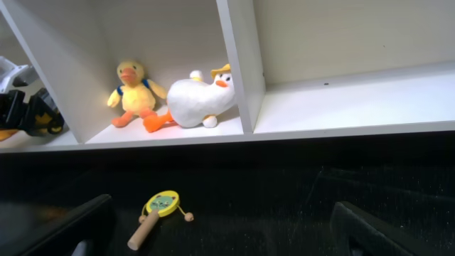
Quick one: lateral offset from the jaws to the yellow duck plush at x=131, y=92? left: 19.0 cm
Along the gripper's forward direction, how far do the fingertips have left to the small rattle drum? roughly 16.7 cm
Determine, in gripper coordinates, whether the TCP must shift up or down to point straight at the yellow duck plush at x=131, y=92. down
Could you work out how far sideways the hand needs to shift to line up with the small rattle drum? left: 9.9 cm
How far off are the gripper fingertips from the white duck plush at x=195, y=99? roughly 25.8 cm
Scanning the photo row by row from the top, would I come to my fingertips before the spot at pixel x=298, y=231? yes
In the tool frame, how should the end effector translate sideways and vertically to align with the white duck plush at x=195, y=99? left: 5.0 cm and down: 4.9 cm
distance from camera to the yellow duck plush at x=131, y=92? roughly 44.8 cm
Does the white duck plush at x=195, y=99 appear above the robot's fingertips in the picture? yes
